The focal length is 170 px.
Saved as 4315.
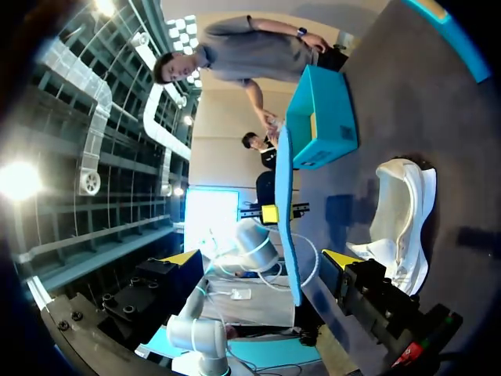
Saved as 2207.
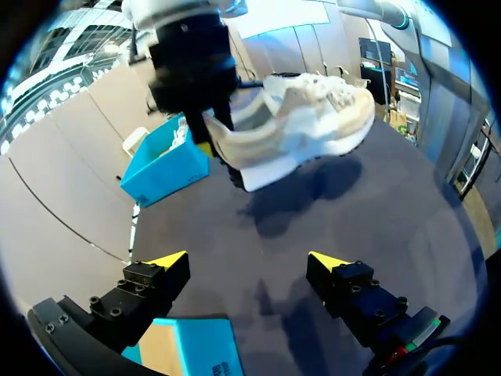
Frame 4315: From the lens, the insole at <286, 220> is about 20 centimeters away.
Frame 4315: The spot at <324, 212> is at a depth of 63 centimeters.
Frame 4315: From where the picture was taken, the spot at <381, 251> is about 16 centimeters away.
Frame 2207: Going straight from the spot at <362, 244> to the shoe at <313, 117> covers 24 centimeters.
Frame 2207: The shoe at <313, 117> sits 18 centimeters from the camera.
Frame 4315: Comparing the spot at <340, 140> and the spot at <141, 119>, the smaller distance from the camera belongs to the spot at <340, 140>.
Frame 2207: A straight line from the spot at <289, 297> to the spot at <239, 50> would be 249 centimeters long.
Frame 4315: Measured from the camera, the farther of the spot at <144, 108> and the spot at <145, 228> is the spot at <145, 228>.
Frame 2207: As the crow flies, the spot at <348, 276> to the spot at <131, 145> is 262 centimeters.
